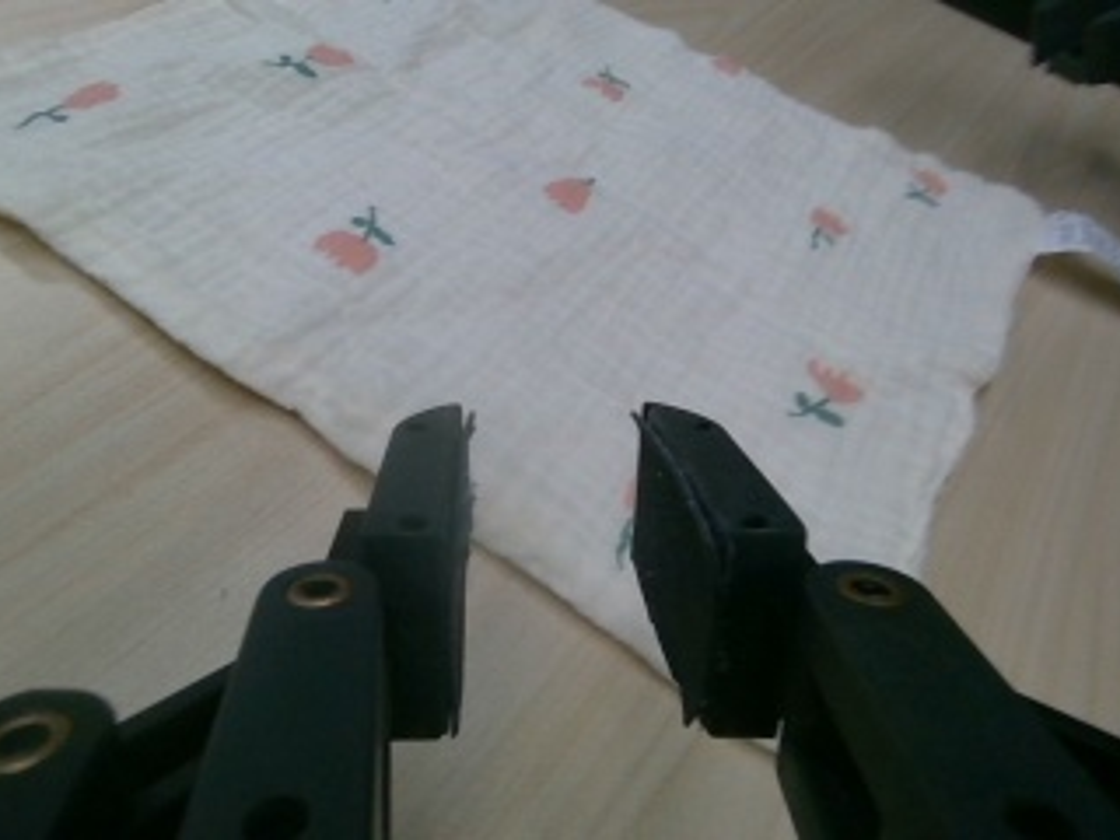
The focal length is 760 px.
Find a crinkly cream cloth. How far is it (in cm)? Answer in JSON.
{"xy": [477, 201], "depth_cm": 23.3}
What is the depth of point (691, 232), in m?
0.249
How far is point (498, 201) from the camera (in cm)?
23.6
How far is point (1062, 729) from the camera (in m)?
0.060
